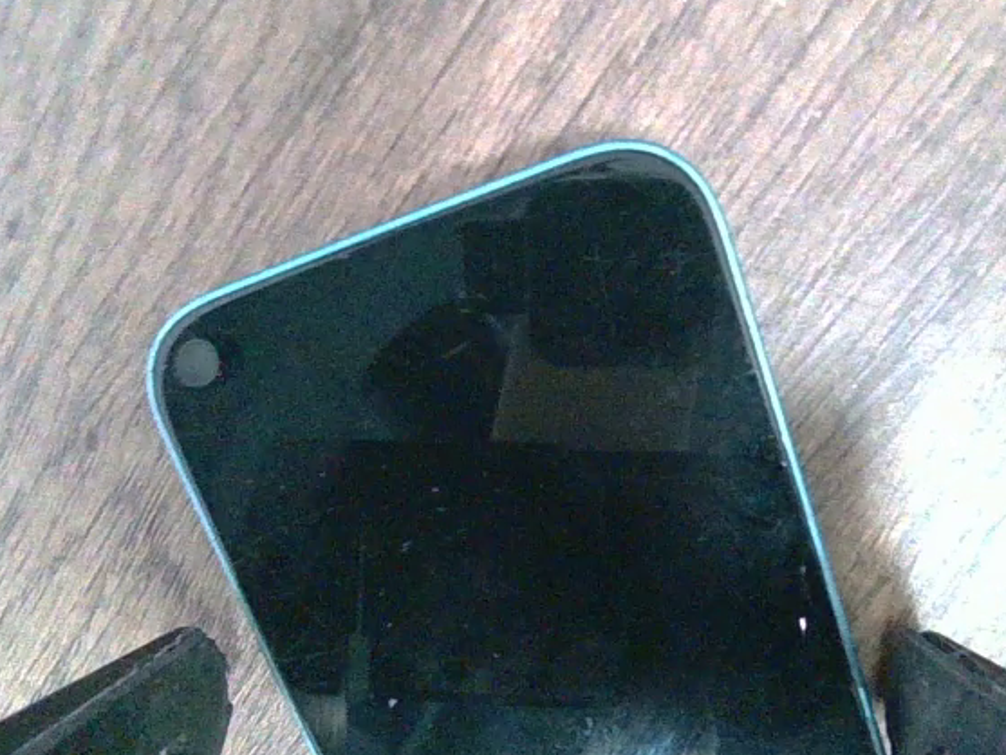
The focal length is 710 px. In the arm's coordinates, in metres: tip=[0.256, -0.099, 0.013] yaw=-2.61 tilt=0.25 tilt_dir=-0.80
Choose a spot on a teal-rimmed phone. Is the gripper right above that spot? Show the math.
Teal-rimmed phone: pixel (513, 512)
Spot straight below the gripper: (555, 675)
Offset right in the image ≈ -0.004 m
Offset up in the image ≈ 0.024 m
Image right, in the arm's axes = (cos(yaw), sin(yaw)) = (cos(-2.61), sin(-2.61)) = (-0.862, -0.507)
Image up, in the arm's axes = (-sin(yaw), cos(yaw)) = (0.507, -0.862)
Move = offset right × image right + offset up × image up = -0.004 × (-0.862, -0.507) + 0.024 × (0.507, -0.862) = (0.016, -0.019) m
Target = tip + move = (0.256, -0.099) + (0.016, -0.019) = (0.272, -0.118) m
Distance to move = √(0.016² + (-0.019)²) = 0.025 m
Lined up (within 0.02 m)? 0.025 ≥ 0.02, so no
